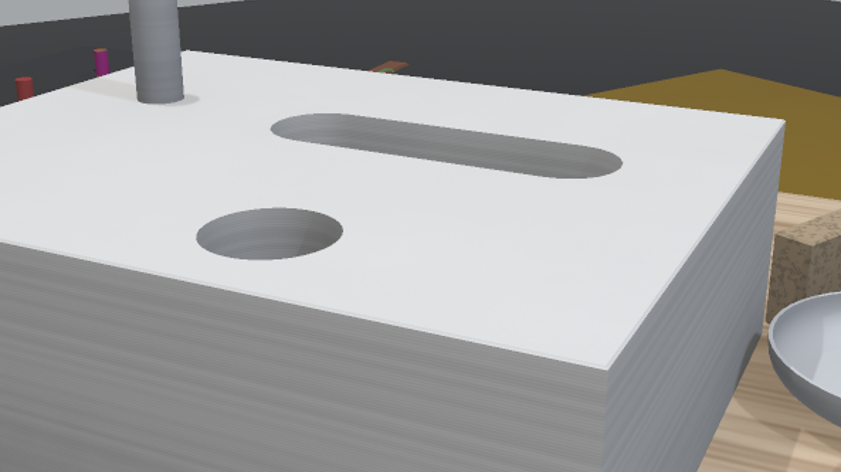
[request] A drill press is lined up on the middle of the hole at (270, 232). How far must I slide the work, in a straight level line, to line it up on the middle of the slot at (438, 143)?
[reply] Approximately 7.4 centimetres.
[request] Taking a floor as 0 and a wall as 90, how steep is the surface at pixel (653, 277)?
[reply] Approximately 0 deg.
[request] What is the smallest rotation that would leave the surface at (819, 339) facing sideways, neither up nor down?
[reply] Approximately 53 deg.
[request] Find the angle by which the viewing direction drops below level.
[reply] Approximately 21 deg.
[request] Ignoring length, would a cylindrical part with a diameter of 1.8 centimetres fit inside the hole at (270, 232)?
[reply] Yes.
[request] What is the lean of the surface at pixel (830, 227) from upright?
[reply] Approximately 88 deg.
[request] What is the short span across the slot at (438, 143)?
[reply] Approximately 2.9 centimetres.
